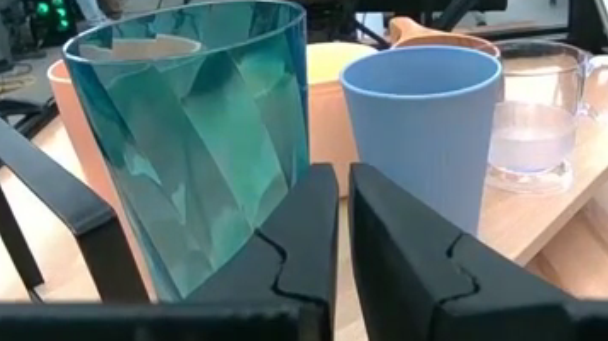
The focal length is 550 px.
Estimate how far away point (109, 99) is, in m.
0.179
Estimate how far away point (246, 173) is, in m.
0.190
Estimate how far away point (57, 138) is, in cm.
66.5
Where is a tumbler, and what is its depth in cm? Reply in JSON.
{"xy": [196, 132], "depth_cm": 17.8}
